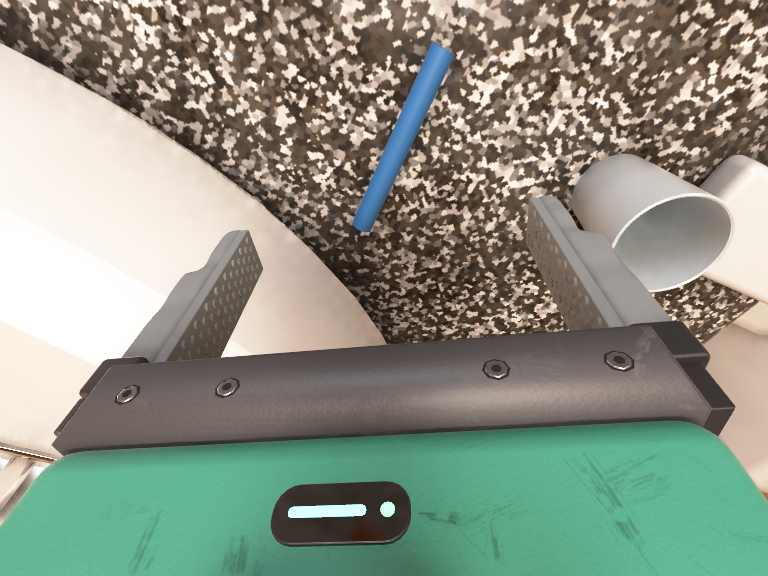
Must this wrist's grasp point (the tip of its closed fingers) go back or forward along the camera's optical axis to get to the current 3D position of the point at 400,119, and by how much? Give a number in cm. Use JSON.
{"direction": "forward", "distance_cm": 9.5}

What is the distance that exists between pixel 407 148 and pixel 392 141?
0.01 m

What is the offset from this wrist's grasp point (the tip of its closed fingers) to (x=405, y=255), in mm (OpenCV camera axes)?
(17, -6, 170)

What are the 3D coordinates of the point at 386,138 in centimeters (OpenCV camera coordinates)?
(0.2, -10.3, 27.7)

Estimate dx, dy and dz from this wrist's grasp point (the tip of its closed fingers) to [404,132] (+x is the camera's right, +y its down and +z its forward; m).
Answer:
(0.012, -0.080, 0.097)

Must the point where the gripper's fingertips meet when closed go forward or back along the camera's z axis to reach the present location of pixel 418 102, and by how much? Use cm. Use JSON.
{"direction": "forward", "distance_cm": 8.6}

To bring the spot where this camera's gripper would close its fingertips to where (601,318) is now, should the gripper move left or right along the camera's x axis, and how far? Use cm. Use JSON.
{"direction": "right", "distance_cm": 5.2}

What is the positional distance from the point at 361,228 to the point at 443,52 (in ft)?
0.41

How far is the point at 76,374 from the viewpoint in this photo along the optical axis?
1.405 ft

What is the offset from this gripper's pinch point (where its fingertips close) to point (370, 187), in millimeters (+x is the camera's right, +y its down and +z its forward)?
(-11, -50, 123)

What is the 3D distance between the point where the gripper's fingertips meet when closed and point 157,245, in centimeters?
12.6

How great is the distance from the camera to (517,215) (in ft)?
1.01

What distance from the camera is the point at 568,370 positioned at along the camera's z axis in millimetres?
69

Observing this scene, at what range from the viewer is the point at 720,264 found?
0.970 ft

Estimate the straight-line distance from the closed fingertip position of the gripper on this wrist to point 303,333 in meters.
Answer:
0.12

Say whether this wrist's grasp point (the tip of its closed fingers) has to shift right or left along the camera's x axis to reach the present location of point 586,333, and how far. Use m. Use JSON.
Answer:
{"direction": "right", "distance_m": 0.037}

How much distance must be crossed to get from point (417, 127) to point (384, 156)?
29 millimetres

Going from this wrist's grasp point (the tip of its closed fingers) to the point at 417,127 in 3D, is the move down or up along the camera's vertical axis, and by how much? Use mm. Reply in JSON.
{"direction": "up", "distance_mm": 83}

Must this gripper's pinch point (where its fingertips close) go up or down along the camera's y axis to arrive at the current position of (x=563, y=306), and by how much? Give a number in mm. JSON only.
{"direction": "down", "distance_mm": 27}

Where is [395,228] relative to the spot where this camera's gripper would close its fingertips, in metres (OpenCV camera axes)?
(0.008, -0.026, 0.155)
